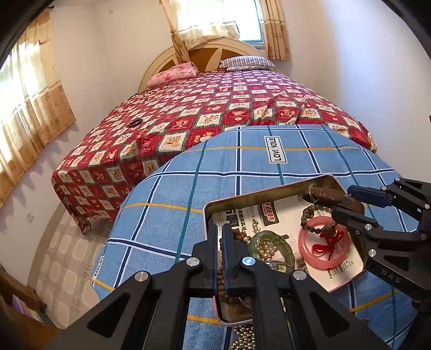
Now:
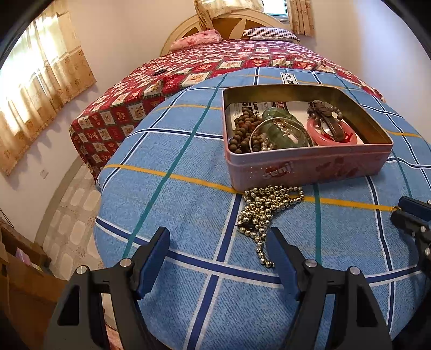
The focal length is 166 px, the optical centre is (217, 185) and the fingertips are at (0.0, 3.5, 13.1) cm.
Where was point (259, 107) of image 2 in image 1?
[244, 213]
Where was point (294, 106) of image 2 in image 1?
[282, 205]
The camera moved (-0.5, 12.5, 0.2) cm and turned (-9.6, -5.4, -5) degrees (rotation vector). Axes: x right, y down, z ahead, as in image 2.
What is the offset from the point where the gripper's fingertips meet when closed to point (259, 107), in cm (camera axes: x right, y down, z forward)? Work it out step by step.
In image 1: (244, 213)
Lens distortion: too large to triangulate
Depth by eye ≈ 22.9 cm
Right of the camera ≈ 6.5 cm
Down from the camera ≈ -12.0 cm
From the fingertips = (right, down, depth) - fingertips = (6.5, -12.0, 22.9) - (0.0, 3.5, 13.1) = (6.5, -15.5, 9.8) cm
Would closing now pinch that exact spot? no
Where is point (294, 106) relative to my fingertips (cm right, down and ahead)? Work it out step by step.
In image 1: (282, 205)
Lens distortion: too large to triangulate
Depth by eye ≈ 22.1 cm
Right of the camera ≈ 12.1 cm
Down from the camera ≈ -12.5 cm
From the fingertips = (right, down, depth) - fingertips = (12.1, -12.5, 22.1) - (0.0, 3.5, 13.1) = (12.1, -16.0, 9.0) cm
Would closing now pinch that exact spot? no
